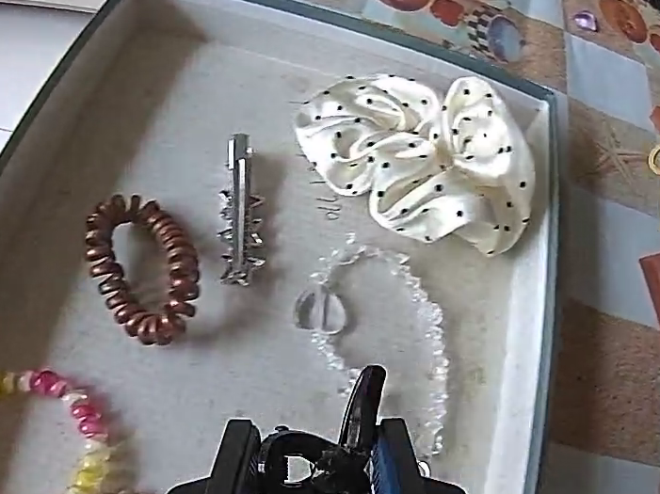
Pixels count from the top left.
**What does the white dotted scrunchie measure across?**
roughly 8.7 cm

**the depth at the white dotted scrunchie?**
roughly 21.6 cm

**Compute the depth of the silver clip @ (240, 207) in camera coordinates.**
roughly 22.2 cm

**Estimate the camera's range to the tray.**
roughly 25.9 cm

